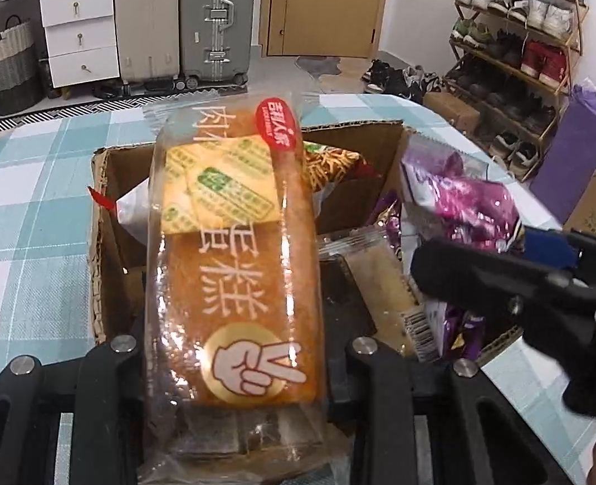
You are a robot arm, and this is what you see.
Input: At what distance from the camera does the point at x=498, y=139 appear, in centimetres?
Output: 174.1 cm
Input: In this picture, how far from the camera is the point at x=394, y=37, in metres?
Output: 2.595 m
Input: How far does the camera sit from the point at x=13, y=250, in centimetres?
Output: 26.2 cm
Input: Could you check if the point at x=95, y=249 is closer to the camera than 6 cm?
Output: no
